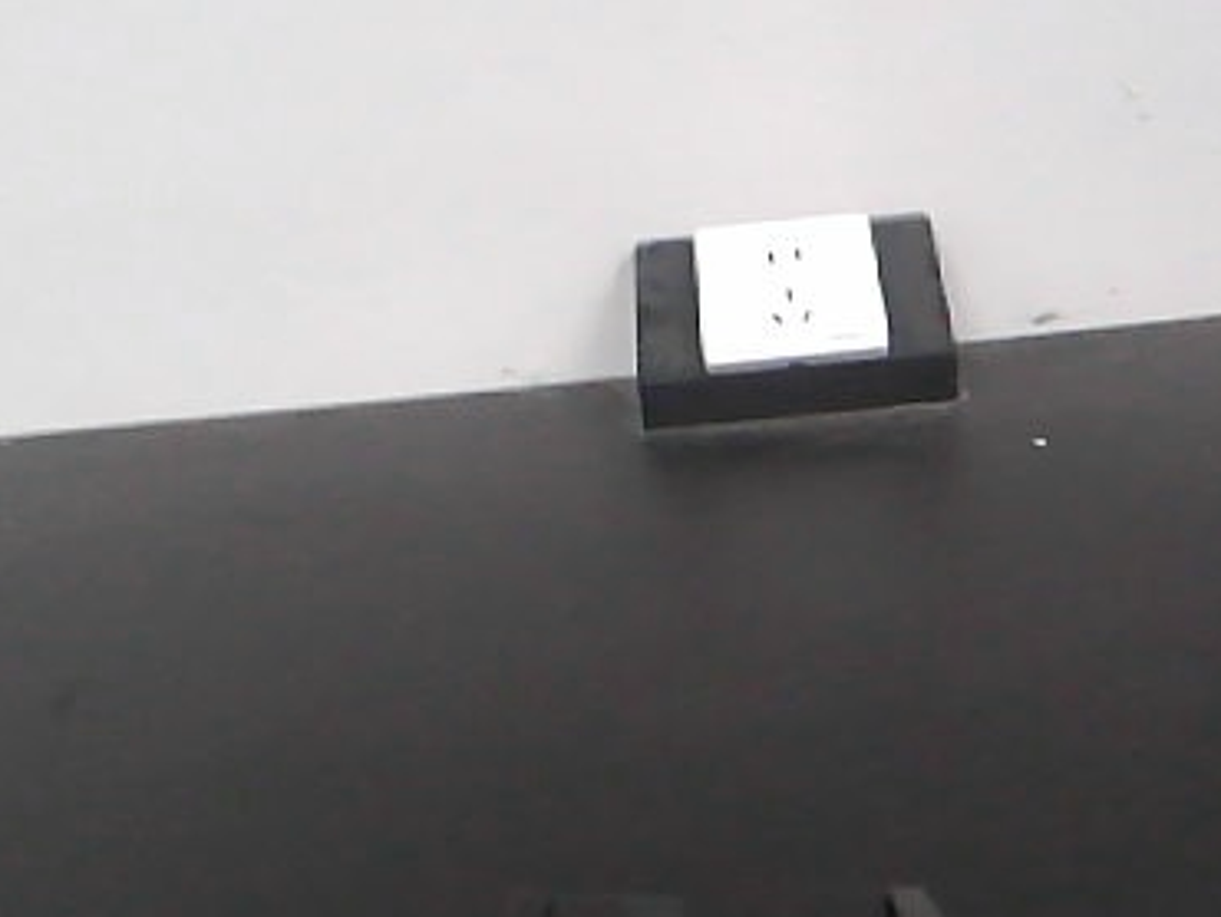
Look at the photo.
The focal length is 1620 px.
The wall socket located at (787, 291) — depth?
76.4 cm
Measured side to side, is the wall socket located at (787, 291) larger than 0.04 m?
Yes
